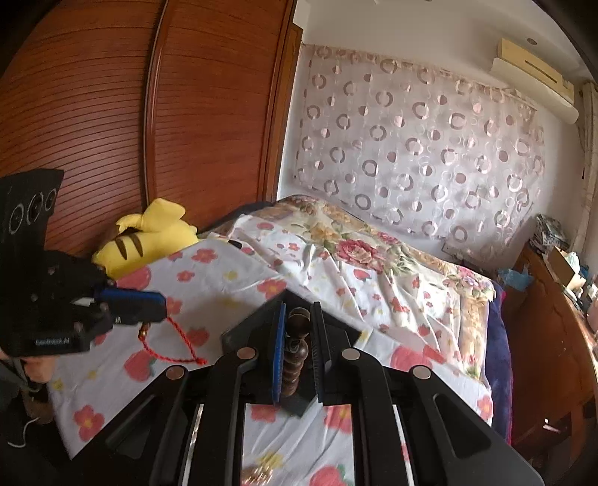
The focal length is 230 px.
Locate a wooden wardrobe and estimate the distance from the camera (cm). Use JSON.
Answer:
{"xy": [149, 112], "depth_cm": 57.2}

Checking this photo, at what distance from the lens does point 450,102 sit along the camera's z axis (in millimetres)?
1220

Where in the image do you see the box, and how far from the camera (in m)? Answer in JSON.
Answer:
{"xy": [239, 333], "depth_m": 0.270}

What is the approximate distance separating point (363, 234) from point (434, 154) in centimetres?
102.5

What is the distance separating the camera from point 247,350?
0.263 ft

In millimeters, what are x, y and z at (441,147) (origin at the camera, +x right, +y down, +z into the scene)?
(1138, -832, 1434)

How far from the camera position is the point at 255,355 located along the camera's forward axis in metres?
0.078

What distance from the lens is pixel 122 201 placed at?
0.672m

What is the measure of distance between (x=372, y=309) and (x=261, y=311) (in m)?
0.579

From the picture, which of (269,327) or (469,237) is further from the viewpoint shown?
(469,237)

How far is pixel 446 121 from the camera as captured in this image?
1311 millimetres

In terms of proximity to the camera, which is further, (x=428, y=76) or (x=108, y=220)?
(x=428, y=76)

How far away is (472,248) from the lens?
155.5 cm

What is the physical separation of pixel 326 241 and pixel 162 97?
959 mm

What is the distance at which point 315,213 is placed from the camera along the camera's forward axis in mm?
1282

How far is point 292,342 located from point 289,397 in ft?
0.433

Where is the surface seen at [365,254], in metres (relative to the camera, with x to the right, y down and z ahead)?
(0.327, 0.013, 1.090)

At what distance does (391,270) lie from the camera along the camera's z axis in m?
0.949

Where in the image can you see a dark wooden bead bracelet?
[297, 337]
